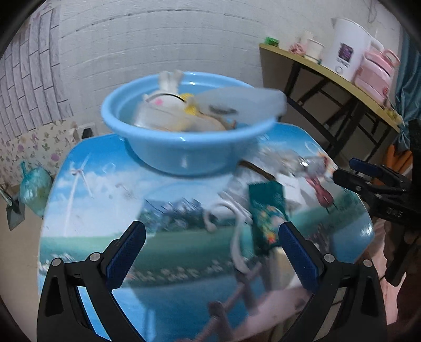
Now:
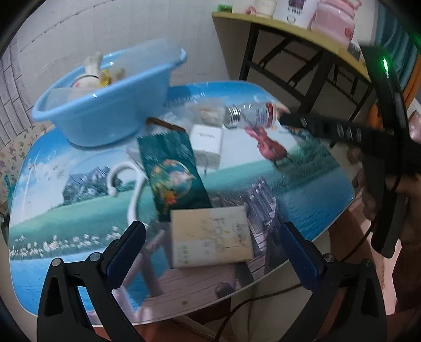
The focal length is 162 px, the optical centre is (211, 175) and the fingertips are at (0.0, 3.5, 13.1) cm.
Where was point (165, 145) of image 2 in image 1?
[267, 193]
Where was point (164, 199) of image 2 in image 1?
[268, 239]
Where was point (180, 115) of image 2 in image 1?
[266, 162]
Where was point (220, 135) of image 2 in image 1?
[298, 186]
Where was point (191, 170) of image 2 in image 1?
[284, 215]
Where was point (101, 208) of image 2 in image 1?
[197, 242]
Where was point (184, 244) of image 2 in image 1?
[288, 273]
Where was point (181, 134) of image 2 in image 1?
[277, 184]
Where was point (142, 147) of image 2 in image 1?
[251, 193]
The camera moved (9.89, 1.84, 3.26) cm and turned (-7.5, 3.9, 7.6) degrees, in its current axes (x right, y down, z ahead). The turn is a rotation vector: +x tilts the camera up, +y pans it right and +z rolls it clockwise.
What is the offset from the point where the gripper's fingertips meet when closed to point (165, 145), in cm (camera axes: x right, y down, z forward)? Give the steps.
Same point in image 1: (267, 193)
Lens distortion: small
With the camera's turn undone = (267, 193) rotated by (7.5, -3.9, -7.6) degrees = (255, 165)
Disparity in x = 255 - 165 = 90 px
Pixels from centre = 255 - 211 = 44 px
Depth = (focal length × move right - pixels from centre × move ahead) / disparity = (162 × 9.89 - 44 × 3.26) / 90 = (1602.18 - 143.44) / 90 = 1458.74 / 90 = 16.2 cm
Right of the camera ≈ -4.8 cm
Down from the camera ≈ -3.1 cm
Offset = (right, down, depth) - fingertips = (-4.8, -3.1, 16.2) - (0.0, 3.5, 13.1) = (-4.8, -6.6, 3.1) cm
Between the fingers? no
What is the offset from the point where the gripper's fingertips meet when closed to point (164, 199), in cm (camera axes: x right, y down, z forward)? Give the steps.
Same point in image 1: (268, 239)
Lens distortion: too large to triangulate
Estimated depth ≈ 13.8 cm
Right of the camera ≈ -4.2 cm
Down from the camera ≈ 2.1 cm
Offset = (right, down, depth) - fingertips = (-4.2, 2.1, 13.8) - (0.0, 3.5, 13.1) = (-4.2, -1.4, 0.7) cm
Between the fingers? maybe
